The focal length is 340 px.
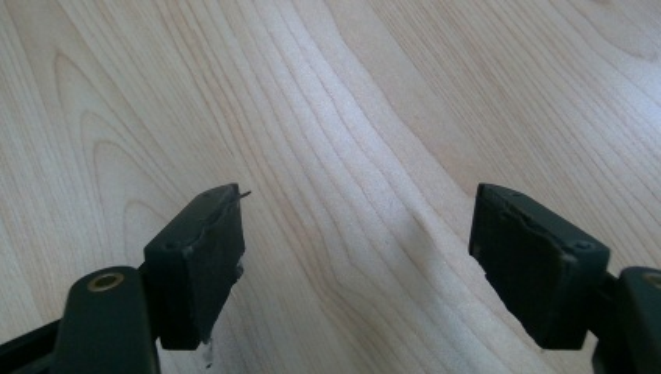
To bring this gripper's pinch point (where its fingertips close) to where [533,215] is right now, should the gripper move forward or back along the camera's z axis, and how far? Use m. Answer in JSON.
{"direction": "back", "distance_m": 0.036}

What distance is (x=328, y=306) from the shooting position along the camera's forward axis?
12.8 cm

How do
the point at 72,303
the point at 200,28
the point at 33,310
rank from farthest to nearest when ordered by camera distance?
1. the point at 200,28
2. the point at 33,310
3. the point at 72,303

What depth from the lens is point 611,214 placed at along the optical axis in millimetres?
137

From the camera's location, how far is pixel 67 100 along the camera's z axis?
0.466ft

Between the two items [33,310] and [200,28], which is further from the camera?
[200,28]

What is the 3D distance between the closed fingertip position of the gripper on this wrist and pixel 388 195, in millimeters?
29

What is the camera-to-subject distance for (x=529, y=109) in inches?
5.73

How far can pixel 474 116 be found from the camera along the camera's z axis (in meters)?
0.144

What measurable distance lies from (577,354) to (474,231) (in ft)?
0.191

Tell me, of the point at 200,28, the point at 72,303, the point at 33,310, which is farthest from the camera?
the point at 200,28

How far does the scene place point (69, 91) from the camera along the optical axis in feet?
0.469

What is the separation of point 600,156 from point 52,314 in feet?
0.742

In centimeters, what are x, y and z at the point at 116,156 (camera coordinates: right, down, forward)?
(-8.7, -1.2, 13.7)

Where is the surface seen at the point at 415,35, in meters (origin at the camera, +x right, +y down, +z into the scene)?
(0.038, -0.068, 0.151)

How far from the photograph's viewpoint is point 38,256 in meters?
0.129

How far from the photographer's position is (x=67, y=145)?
0.138 meters

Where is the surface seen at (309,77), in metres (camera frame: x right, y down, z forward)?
(-0.009, -0.047, 0.146)

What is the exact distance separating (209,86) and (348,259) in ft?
0.305

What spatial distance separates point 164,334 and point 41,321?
3.69 inches

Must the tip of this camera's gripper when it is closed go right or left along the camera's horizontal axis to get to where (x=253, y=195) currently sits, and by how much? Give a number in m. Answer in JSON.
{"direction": "left", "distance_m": 0.039}

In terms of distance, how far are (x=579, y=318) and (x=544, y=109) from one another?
0.350ft

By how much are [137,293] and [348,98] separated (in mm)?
110

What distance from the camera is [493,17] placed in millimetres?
154

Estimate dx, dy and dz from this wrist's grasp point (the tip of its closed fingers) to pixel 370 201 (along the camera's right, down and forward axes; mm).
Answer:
(7, 0, 24)

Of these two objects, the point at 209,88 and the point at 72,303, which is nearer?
the point at 72,303
